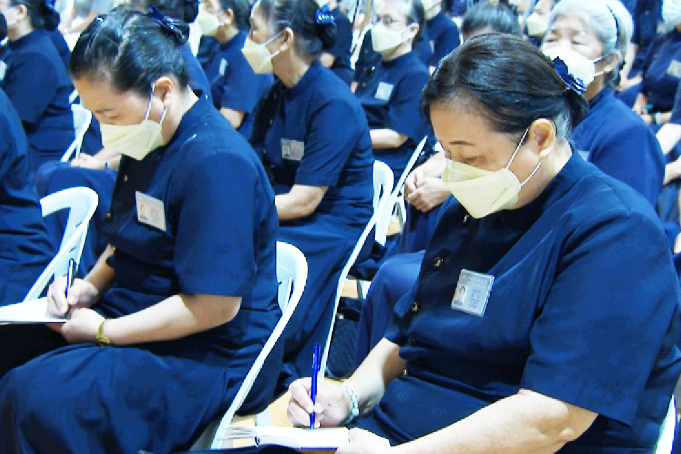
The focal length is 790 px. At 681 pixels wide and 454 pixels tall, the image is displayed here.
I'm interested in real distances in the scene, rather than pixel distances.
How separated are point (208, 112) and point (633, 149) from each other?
1.23 m

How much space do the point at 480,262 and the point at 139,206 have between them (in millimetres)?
816

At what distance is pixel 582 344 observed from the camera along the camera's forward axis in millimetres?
1113

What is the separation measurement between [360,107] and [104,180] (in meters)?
1.13

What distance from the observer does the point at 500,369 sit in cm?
127

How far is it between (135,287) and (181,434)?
0.36 meters

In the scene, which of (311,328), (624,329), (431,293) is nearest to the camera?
(624,329)

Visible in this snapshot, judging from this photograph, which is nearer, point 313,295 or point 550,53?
point 550,53

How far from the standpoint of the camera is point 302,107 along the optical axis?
109 inches

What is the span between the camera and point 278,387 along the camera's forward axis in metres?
2.10

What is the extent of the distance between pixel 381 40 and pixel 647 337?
10.1 ft

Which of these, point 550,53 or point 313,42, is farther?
point 313,42

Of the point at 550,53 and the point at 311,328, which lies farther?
the point at 311,328

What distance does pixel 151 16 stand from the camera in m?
1.81

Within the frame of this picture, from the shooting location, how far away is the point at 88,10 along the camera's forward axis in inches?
239

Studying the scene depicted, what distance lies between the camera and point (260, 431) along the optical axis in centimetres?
119

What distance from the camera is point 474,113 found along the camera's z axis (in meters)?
1.24

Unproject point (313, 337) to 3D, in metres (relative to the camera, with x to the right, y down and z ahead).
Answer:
(-0.09, 0.37, 2.66)

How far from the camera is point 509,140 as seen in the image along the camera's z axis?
4.11 ft

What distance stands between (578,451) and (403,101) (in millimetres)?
2712

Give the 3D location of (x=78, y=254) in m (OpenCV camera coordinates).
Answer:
(-0.78, 0.08, 2.35)

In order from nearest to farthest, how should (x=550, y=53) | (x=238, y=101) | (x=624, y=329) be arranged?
(x=624, y=329) → (x=550, y=53) → (x=238, y=101)

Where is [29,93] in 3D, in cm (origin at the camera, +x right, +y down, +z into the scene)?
(-139, -60, 352)
